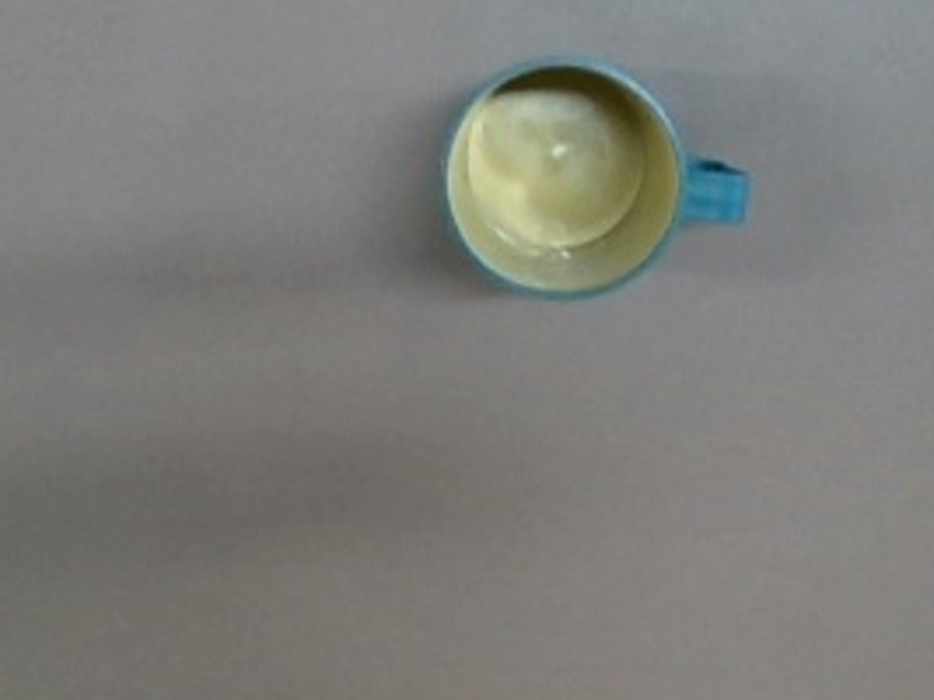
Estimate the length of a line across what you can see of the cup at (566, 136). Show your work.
Actual size ≈ 9.3 cm
Opposite edges: (528, 63), (636, 271)
Size in the image = sqrt((636 - 528)^2 + (271 - 63)^2) = 234 px
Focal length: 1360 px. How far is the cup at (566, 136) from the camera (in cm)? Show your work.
Distance = focal length * actual size / size in the image = 1360 * 9.3 / 234 = 54.1 cm
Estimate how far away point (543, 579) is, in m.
0.570
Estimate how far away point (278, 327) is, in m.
0.553
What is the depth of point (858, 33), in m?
0.536
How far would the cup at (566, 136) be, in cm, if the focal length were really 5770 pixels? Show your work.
Distance = focal length * actual size / size in the image = 5770 * 9.3 / 234 = 229.3 cm
